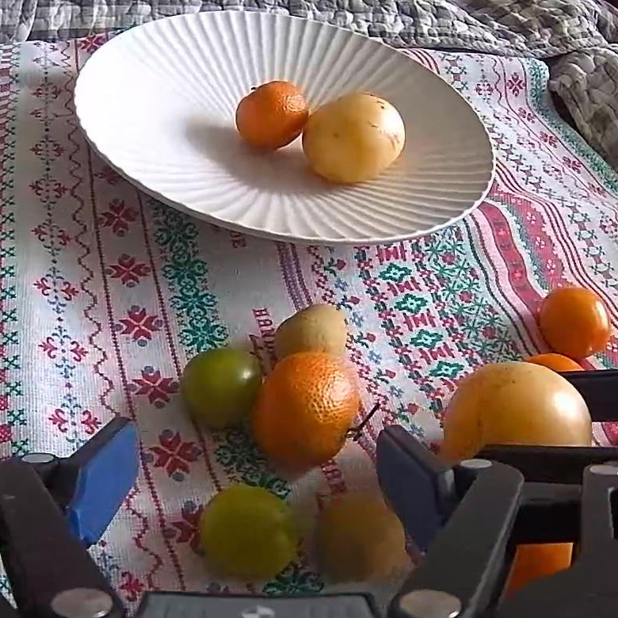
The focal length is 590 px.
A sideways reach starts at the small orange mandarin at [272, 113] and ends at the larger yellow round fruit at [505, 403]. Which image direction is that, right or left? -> right
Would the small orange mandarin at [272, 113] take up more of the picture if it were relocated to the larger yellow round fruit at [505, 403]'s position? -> yes
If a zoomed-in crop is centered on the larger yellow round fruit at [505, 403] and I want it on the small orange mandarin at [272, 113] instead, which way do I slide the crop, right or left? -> left
